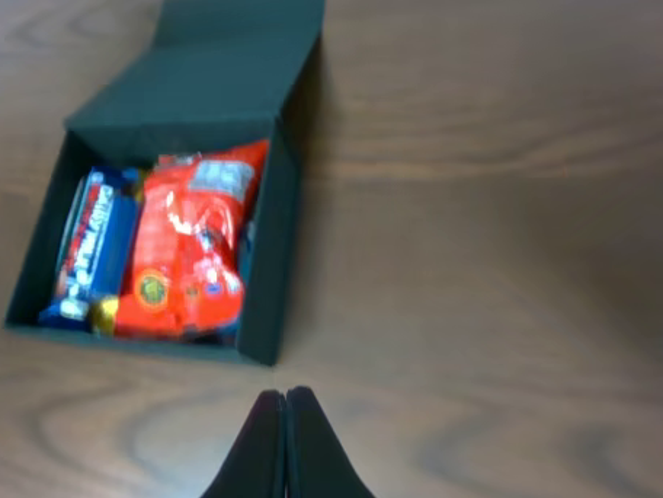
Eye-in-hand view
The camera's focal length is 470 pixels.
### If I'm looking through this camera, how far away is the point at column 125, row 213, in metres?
0.38 metres

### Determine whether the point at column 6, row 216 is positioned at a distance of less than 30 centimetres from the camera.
No

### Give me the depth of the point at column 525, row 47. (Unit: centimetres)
43 centimetres

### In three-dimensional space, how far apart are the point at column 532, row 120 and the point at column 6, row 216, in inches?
20 inches

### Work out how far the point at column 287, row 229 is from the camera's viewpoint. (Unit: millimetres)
383 millimetres

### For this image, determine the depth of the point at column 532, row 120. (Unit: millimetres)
401 millimetres

